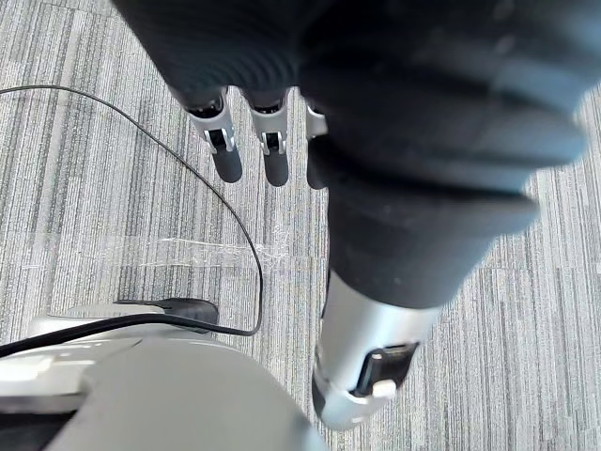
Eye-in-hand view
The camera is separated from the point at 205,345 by fourteen centimetres.
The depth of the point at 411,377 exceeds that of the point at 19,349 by fifty-one centimetres.
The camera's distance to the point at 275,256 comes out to sixty-two centimetres.
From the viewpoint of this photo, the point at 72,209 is fifty-two centimetres away.
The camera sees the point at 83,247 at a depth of fifty-two centimetres.
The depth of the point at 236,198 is sixty-one centimetres.
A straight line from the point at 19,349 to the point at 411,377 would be seventy-one centimetres long.
